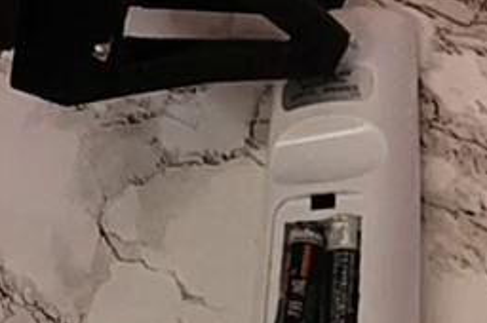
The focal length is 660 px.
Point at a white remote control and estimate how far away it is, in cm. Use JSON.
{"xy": [345, 132], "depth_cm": 17.3}
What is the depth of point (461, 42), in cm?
19.2
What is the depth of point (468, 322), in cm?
16.7
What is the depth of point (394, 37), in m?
0.185
